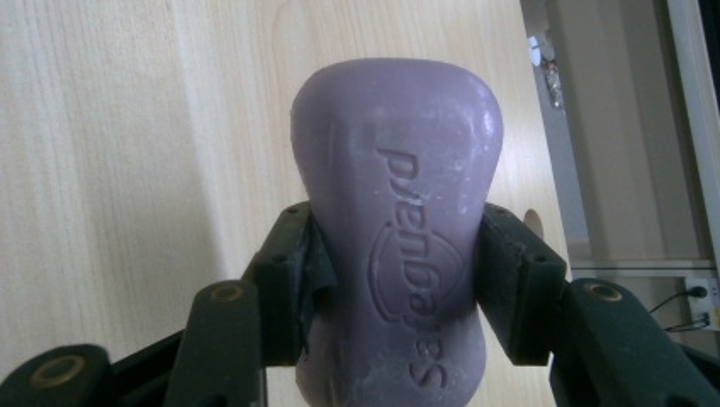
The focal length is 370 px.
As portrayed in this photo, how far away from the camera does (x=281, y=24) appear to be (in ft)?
0.663

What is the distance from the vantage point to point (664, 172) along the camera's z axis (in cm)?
116.8

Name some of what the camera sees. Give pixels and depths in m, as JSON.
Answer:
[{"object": "purple soap bar", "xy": [399, 211], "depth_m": 0.069}]

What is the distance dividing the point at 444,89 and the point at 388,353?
54 mm

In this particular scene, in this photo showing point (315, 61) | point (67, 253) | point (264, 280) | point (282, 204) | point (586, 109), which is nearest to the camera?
point (264, 280)

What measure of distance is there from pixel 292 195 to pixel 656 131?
56.76 inches

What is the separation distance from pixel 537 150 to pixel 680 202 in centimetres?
102.7

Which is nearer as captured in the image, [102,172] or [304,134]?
[304,134]

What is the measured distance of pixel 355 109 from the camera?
0.067 meters

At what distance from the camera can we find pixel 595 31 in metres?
1.372

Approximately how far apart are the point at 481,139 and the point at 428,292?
3.1 cm

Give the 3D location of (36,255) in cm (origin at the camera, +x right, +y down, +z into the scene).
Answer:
(-10.9, 1.8, 12.4)

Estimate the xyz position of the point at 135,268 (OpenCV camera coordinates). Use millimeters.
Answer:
(-87, 25, 142)

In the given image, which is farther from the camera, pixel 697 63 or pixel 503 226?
pixel 697 63

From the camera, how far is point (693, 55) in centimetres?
100.6

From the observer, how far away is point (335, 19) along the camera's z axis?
23.0cm

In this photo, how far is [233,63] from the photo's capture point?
18.0 cm

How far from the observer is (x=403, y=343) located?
75 mm
